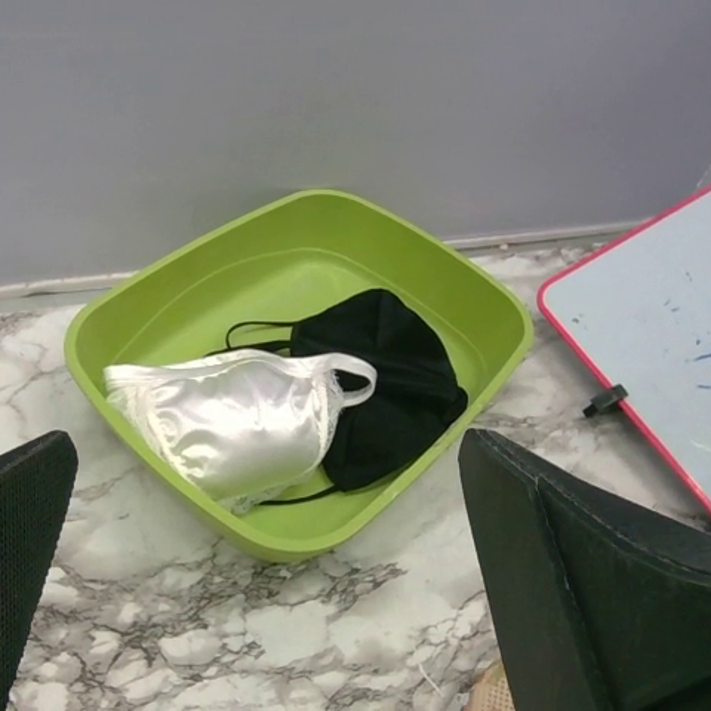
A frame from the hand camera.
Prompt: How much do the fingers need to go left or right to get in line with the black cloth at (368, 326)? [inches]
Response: 2.9 in to the right

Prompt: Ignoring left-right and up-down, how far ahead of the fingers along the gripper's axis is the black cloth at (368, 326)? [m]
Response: 0.311 m

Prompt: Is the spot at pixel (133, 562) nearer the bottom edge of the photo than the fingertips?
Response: yes

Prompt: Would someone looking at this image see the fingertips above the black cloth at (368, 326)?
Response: no

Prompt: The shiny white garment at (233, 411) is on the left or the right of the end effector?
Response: left

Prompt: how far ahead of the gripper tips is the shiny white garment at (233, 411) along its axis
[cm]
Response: 18.2 cm

